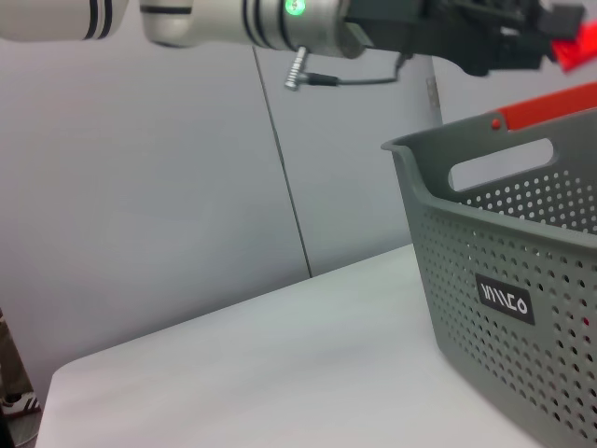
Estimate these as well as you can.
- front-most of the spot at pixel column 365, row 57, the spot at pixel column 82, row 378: the spot at pixel column 82, row 378
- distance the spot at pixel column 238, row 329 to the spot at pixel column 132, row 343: 0.149 metres
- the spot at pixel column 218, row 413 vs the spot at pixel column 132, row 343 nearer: the spot at pixel column 218, row 413
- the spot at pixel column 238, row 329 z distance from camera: 0.683 metres
